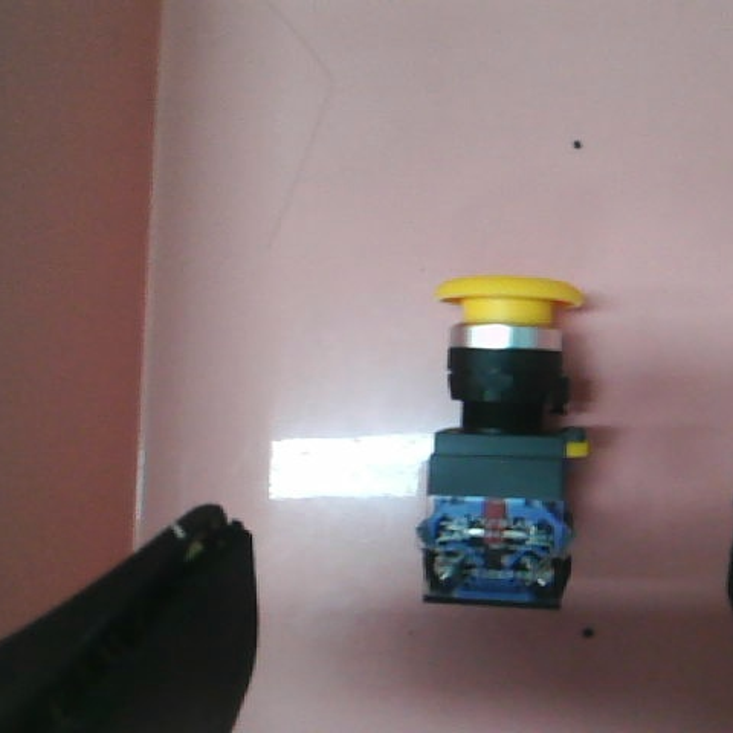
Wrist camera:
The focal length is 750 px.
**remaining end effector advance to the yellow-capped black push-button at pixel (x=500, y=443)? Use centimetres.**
6.3 centimetres

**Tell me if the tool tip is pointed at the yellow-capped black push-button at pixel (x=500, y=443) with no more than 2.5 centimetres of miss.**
yes

